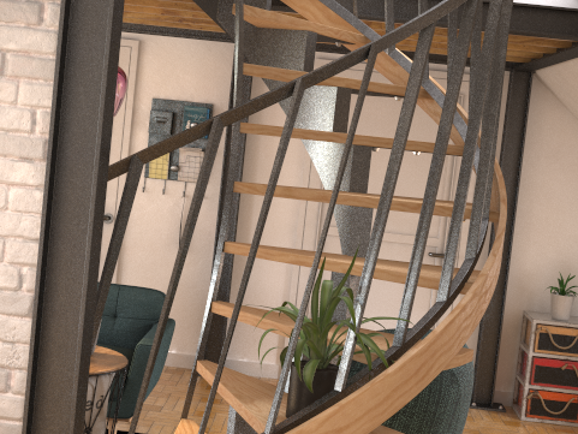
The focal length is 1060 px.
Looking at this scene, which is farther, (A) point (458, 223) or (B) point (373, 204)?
(B) point (373, 204)

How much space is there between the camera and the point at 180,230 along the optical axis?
7593mm

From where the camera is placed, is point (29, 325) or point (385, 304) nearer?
point (29, 325)

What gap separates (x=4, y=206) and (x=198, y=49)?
4.80 m

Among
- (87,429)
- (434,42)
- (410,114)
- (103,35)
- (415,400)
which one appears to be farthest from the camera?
(434,42)

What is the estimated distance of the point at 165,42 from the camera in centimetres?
752

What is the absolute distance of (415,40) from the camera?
6.20 m

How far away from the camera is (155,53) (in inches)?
297

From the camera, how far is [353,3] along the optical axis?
4927 millimetres

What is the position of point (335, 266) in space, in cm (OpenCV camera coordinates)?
(17, 18, 382)

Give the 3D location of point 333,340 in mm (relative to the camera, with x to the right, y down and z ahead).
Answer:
(146, 409, 3528)

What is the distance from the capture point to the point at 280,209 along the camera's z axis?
7586 mm

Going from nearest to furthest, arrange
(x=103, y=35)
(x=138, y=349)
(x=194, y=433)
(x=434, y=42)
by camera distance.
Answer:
(x=103, y=35)
(x=194, y=433)
(x=138, y=349)
(x=434, y=42)

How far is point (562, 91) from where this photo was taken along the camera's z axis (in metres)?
7.10

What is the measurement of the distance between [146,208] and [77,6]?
4.90 m

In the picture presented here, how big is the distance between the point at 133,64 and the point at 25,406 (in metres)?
4.99

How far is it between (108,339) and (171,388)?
1008 millimetres

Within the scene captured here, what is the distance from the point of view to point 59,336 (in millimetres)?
2843

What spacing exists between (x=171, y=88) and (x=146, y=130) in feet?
1.15

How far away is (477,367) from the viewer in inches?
294

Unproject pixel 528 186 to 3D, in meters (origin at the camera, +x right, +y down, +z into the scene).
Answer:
(1.68, -0.21, 7.51)

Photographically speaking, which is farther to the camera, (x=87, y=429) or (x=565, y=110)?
(x=565, y=110)

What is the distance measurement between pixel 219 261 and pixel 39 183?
1280 mm
